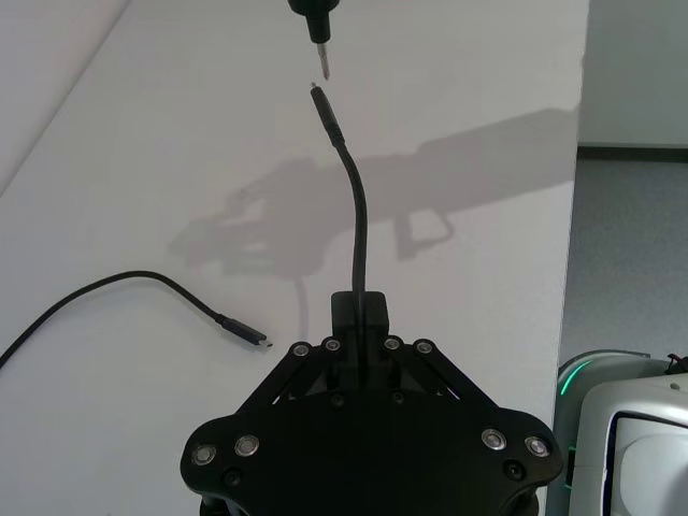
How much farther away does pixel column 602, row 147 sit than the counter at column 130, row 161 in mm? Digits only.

973

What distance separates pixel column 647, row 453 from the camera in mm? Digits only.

652

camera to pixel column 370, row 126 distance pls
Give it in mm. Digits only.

367

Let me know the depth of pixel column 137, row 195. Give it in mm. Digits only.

347

